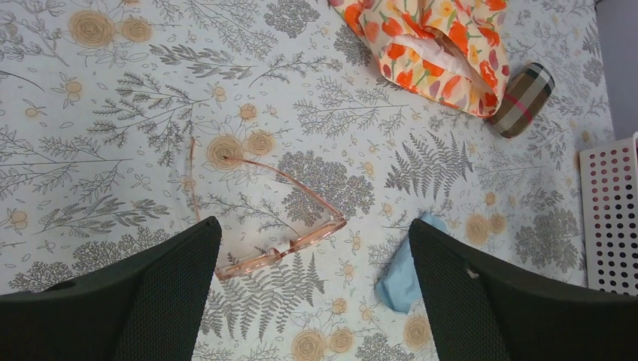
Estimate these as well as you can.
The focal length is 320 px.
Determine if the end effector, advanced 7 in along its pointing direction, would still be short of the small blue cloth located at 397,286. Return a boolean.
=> False
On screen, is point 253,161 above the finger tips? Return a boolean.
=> True
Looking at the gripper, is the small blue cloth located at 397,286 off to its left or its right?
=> Right
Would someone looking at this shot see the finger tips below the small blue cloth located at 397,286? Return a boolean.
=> False
